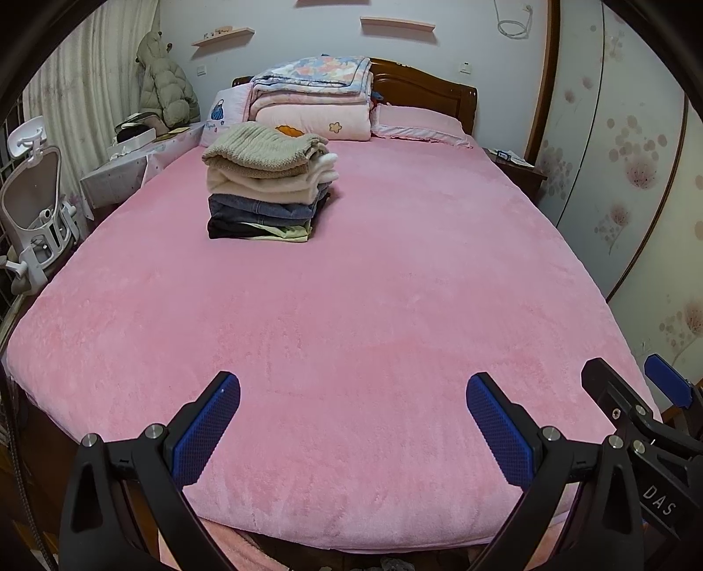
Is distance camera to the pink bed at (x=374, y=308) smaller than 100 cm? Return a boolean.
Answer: true
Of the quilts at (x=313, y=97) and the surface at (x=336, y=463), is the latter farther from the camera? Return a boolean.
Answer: false
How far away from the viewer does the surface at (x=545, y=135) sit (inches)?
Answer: about 55.3 in
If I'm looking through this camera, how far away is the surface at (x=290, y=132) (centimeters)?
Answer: about 119.1 cm
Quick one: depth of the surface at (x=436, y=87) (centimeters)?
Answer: about 135.9 cm
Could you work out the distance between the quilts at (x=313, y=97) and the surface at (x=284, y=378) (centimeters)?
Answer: about 133.7 cm
